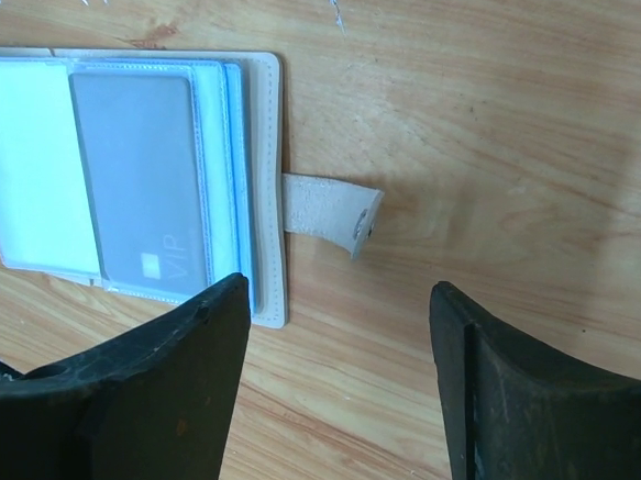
Input: For the surface at <485, 392> and the surface at <290, 159>, whose distance to the camera is larger?
Output: The surface at <290, 159>.
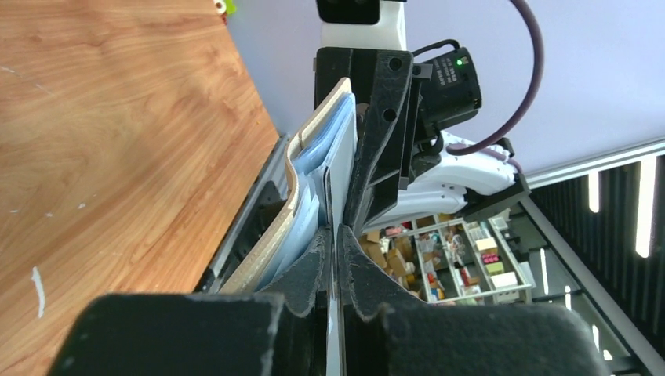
Input: For the surface at <149, 253> and the surface at <536, 113>, whose distance to the camera is larger?
Output: The surface at <536, 113>.
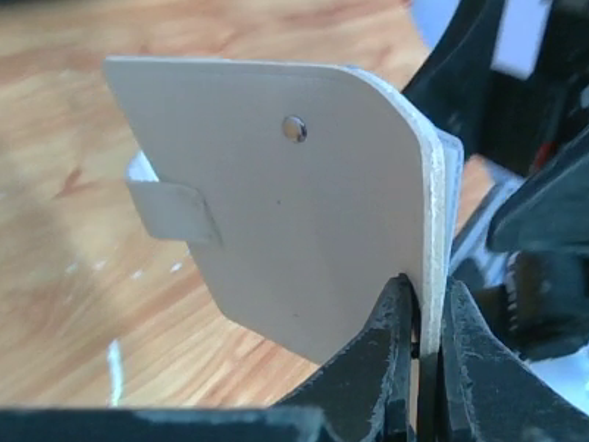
Input: For the surface at <557, 250> and the surface at <122, 245>, whose distance to the camera is larger?
Output: The surface at <122, 245>.
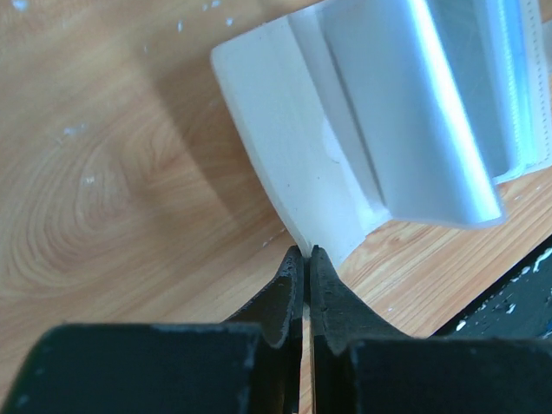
Input: For the surface at <230, 81> and the surface at <469, 311>, whose distance to the camera is larger?
Output: The surface at <469, 311>.
